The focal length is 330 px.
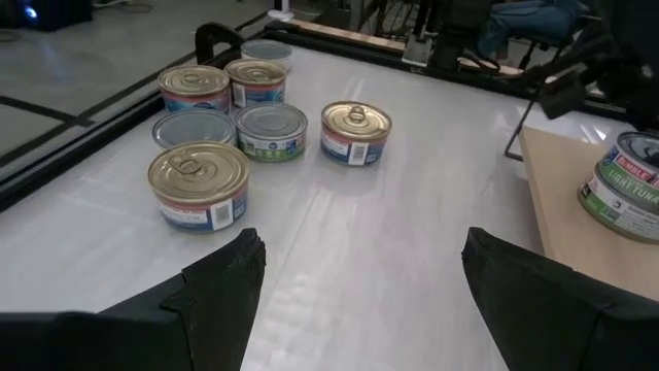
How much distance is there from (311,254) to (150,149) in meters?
0.229

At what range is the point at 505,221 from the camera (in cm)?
37.0

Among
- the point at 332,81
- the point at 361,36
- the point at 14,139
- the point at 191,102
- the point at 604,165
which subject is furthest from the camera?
the point at 14,139

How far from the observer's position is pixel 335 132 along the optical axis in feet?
1.273

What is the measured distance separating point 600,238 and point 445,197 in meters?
0.147

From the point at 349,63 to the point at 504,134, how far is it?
1.074ft

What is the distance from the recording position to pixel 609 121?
619mm

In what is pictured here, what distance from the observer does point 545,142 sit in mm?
422

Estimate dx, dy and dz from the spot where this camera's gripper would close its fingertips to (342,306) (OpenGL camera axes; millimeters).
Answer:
(-2, -75, -157)

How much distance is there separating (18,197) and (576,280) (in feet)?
1.325

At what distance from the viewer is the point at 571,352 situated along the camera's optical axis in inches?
2.48

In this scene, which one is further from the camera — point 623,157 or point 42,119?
point 42,119

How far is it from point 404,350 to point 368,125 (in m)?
0.255

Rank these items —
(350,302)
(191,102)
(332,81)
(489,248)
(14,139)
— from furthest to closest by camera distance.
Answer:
(14,139) → (332,81) → (191,102) → (350,302) → (489,248)

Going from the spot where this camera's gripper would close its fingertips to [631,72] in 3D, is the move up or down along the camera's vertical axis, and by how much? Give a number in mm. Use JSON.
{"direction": "up", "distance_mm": 110}

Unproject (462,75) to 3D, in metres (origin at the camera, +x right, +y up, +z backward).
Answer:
(0.258, 0.225, -0.658)

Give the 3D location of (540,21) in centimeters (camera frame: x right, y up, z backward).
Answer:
(114.0, 92.3, -181.3)

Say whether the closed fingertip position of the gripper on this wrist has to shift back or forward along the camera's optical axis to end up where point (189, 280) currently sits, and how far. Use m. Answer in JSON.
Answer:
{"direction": "back", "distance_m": 0.039}

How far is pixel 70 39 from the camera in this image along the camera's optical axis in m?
2.550

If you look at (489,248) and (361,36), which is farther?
(361,36)

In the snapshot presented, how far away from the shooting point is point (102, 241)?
0.920 feet

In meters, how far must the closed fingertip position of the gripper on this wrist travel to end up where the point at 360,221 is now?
0.234

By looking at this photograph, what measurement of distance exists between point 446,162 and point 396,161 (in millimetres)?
70

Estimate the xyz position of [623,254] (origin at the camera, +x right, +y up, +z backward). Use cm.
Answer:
(24.9, -5.6, -28.2)

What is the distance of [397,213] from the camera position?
35.7 centimetres

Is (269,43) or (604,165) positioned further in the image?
(269,43)

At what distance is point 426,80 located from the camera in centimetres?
65.3
